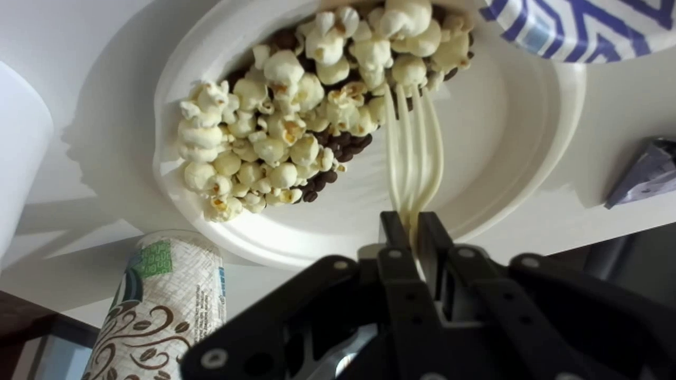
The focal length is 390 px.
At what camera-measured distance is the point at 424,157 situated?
167mm

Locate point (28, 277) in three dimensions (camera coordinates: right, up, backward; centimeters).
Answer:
(-22.9, -6.3, -28.4)

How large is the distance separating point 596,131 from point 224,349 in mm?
250

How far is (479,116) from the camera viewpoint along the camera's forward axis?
214mm

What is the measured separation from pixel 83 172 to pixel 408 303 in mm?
200

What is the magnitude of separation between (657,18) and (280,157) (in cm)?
16.6

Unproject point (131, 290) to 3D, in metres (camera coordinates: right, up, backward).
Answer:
(-0.123, -0.058, -0.228)

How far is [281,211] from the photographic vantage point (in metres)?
0.257

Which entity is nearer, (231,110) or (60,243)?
(231,110)

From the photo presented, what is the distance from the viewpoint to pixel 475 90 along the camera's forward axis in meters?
0.200

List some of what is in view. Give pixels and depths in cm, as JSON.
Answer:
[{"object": "white oval plate", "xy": [560, 116], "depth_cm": 19.5}, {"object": "cream plastic fork", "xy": [417, 159], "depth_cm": 16.9}, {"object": "paper cup", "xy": [153, 316], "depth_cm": 21.5}, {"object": "small packet", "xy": [647, 174], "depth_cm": 25.9}]

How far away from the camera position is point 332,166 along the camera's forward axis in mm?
217

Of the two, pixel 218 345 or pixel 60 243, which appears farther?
pixel 60 243

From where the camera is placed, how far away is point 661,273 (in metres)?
1.134

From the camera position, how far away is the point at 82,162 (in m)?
0.207

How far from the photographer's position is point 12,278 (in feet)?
0.928

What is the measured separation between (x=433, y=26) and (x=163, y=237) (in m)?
0.207

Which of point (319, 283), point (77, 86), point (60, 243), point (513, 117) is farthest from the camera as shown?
point (60, 243)
